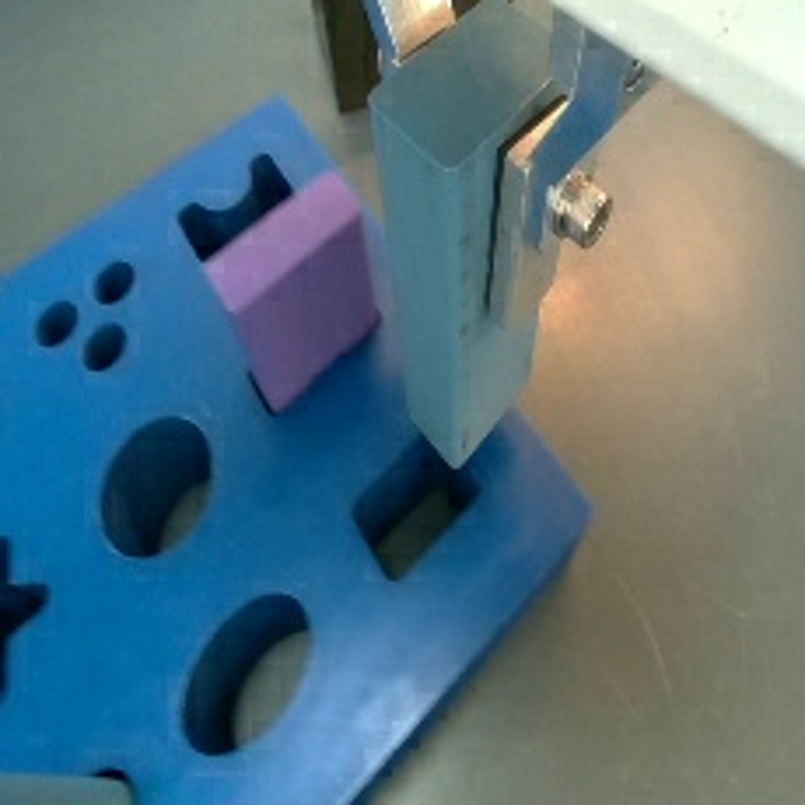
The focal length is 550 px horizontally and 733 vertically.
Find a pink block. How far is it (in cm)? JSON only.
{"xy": [295, 292], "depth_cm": 19.1}
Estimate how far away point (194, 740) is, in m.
0.178
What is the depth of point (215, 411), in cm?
22.0
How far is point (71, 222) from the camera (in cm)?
33.0
